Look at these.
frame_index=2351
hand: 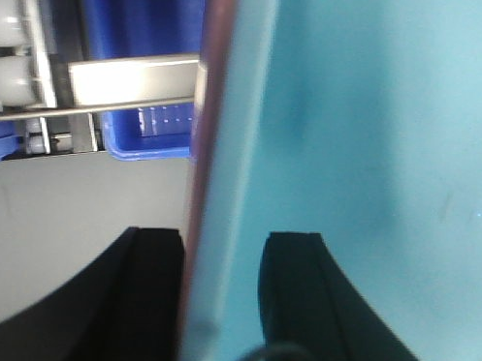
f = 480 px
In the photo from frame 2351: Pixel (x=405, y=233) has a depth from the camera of 18 cm.
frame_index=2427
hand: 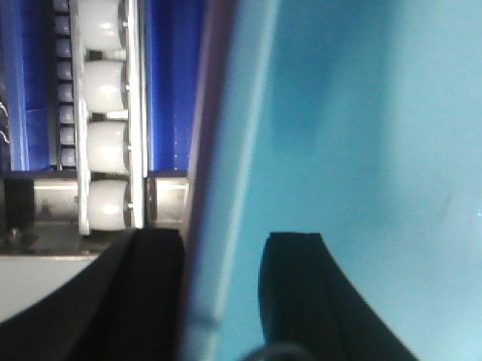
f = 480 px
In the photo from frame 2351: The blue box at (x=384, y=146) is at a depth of 18 cm.
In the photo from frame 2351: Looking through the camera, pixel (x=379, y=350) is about 7 cm away.
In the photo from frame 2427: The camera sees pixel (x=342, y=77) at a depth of 18 cm.
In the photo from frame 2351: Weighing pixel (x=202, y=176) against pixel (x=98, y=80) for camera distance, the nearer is pixel (x=202, y=176).
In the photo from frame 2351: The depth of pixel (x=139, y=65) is 31 cm.
